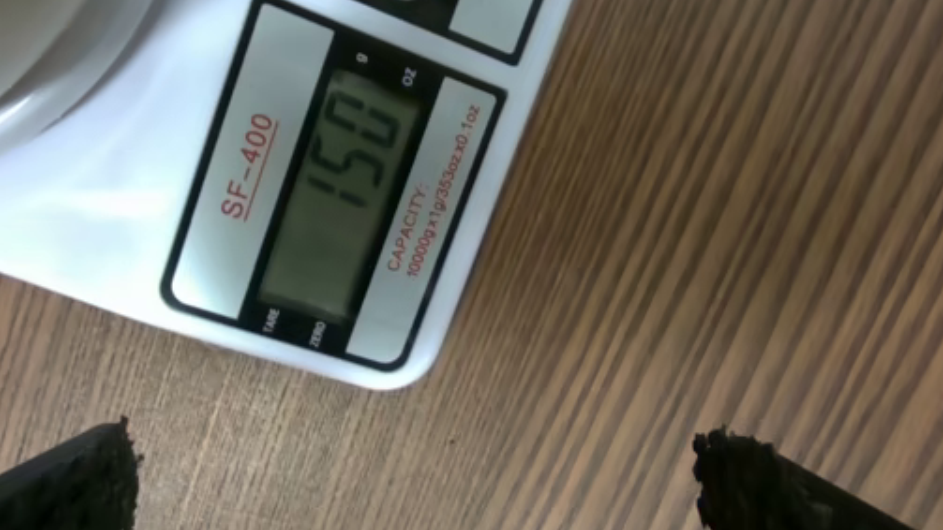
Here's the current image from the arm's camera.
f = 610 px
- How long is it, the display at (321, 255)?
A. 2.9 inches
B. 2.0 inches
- B
